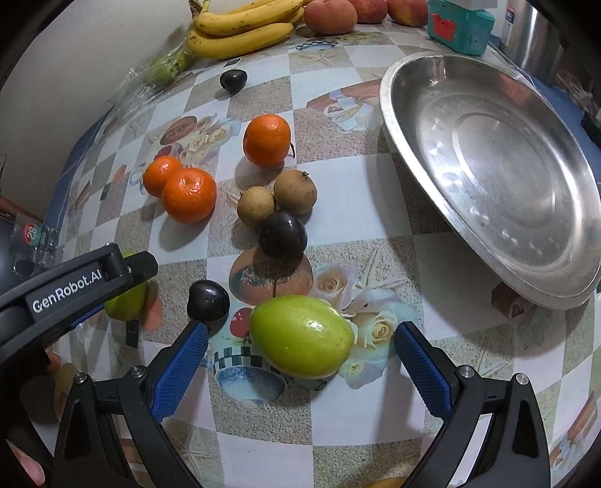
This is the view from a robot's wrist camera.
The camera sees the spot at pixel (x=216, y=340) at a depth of 5.3 inches.
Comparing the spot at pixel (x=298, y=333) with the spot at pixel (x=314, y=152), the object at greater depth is the spot at pixel (x=314, y=152).
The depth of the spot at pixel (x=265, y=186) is 6.1 inches.
